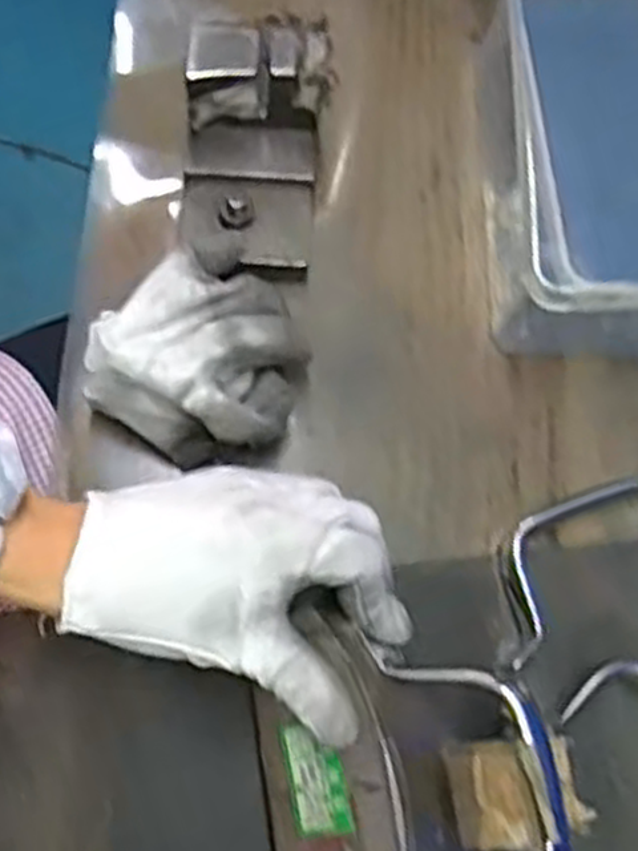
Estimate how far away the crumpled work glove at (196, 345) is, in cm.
45.0
